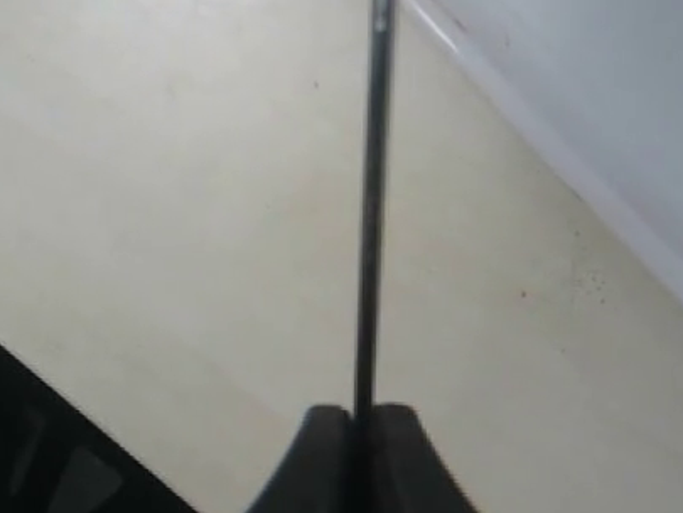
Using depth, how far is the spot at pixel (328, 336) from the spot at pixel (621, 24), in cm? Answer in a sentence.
As the crow flies, the spot at pixel (328, 336) to the spot at pixel (621, 24) is 11.8 cm.
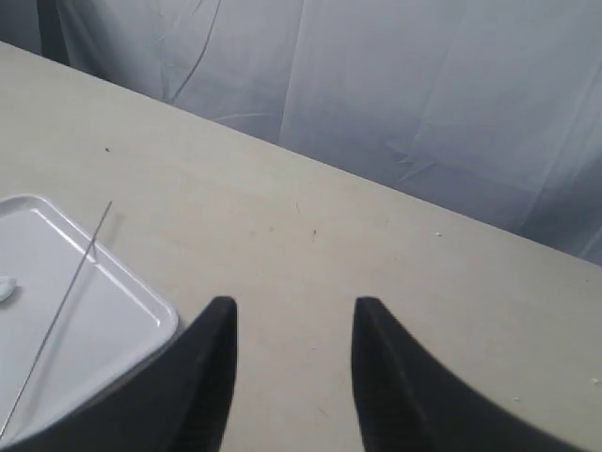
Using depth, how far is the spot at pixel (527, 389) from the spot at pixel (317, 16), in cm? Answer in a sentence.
As the crow flies, the spot at pixel (527, 389) to the spot at pixel (317, 16) is 61.8 cm.
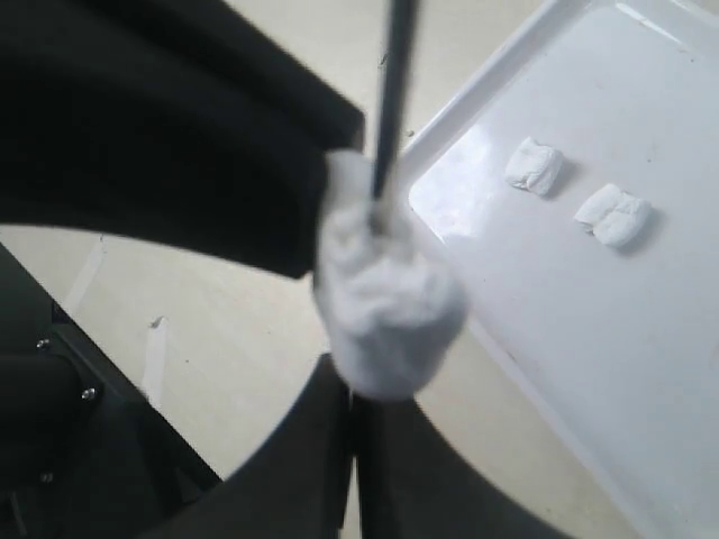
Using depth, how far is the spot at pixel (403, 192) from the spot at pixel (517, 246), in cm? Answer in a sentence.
As the crow flies, the spot at pixel (403, 192) to the spot at pixel (517, 246) is 7.8 cm.
